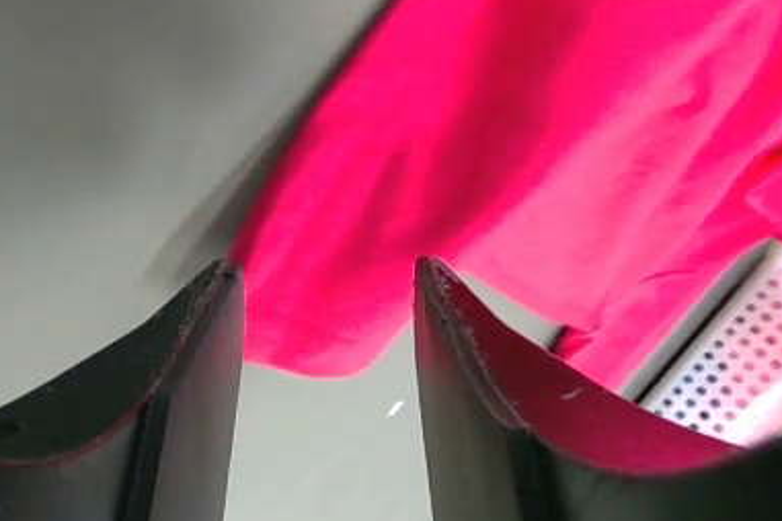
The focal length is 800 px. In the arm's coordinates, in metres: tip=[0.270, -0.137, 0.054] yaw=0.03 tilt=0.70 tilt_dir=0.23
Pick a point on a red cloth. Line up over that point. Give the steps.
Red cloth: pixel (663, 60)
Going straight down, the gripper lands at: (207, 164)
Offset right in the picture ≈ 0.098 m
Offset up in the picture ≈ 0.007 m
Picture right, in the arm's axes = (cos(yaw), sin(yaw)) = (cos(0.03), sin(0.03)) = (1.000, 0.030)
Picture up, in the arm's axes = (-sin(yaw), cos(yaw)) = (-0.030, 1.000)
Move = offset right × picture right + offset up × picture up = 0.098 × (1.000, 0.030) + 0.007 × (-0.030, 1.000) = (0.098, 0.010) m
Goal = tip + move = (0.270, -0.137) + (0.098, 0.010) = (0.368, -0.127) m
Length of the move = √(0.098² + 0.010²) = 0.099 m
Lined up before moving (within 0.02 m)? 0.099 ≥ 0.02, so no
